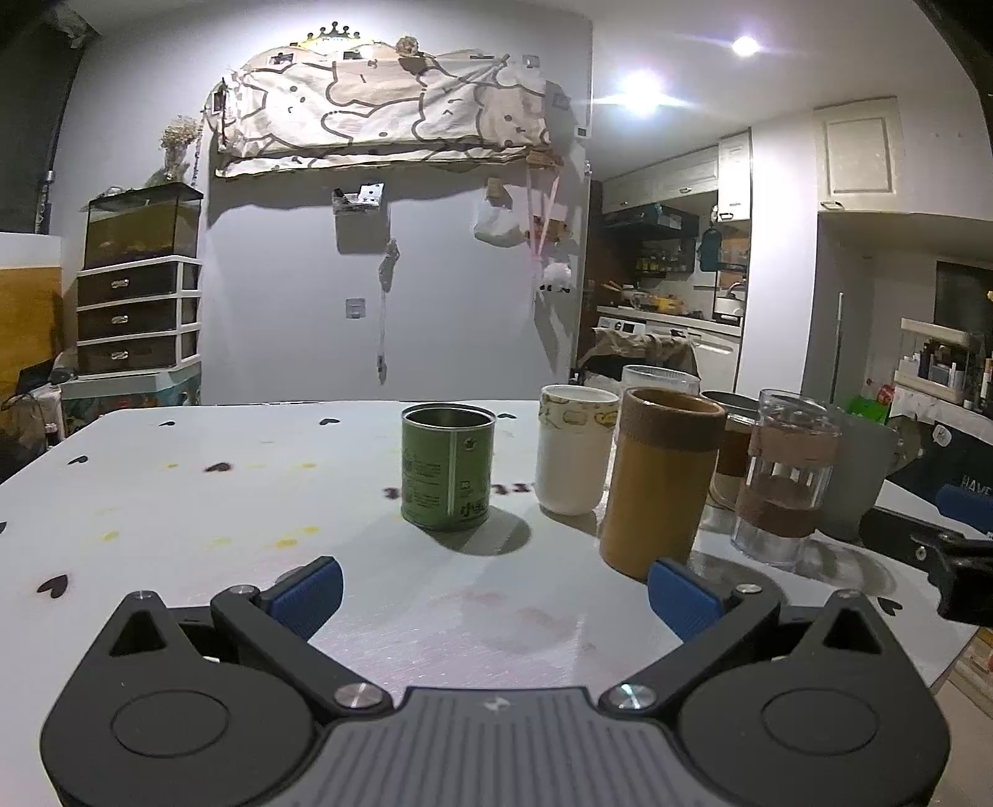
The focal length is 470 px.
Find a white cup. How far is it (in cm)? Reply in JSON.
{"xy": [575, 447], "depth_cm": 35.6}
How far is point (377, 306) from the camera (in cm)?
121.0
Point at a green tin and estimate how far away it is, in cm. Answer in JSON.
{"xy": [447, 466], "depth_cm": 33.0}
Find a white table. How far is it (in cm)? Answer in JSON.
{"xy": [185, 495], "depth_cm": 35.5}
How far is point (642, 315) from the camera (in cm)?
281.2
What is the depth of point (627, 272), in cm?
346.3
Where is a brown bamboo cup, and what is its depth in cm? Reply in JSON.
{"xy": [660, 482], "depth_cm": 27.6}
